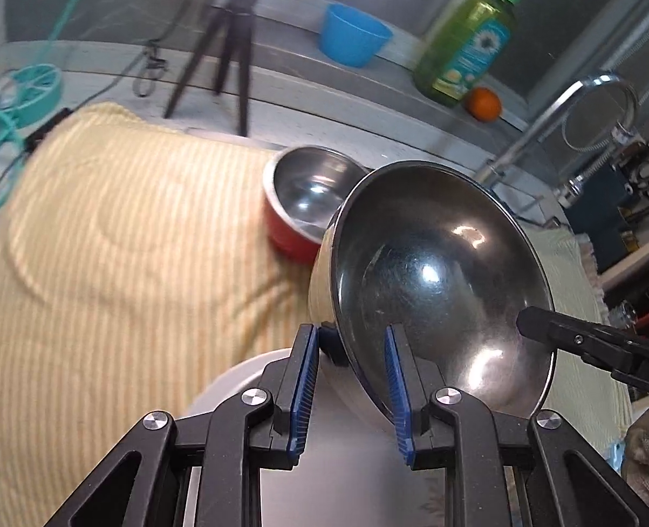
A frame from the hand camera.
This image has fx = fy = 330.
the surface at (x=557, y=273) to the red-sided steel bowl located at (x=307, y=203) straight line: 45 centimetres.
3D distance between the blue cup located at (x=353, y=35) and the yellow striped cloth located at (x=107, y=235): 39 centimetres.
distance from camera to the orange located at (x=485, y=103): 49 centimetres.
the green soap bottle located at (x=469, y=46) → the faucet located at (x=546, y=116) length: 17 centimetres.
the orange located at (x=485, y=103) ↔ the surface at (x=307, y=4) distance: 36 centimetres.
